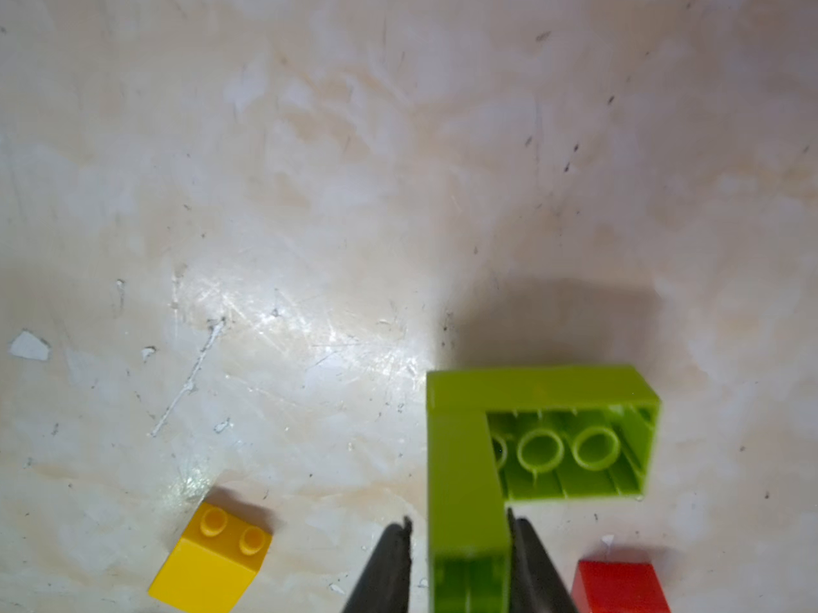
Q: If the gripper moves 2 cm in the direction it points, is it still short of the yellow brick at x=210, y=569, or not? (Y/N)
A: Y.
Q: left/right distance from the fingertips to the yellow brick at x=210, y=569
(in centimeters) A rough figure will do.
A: 9 to the left
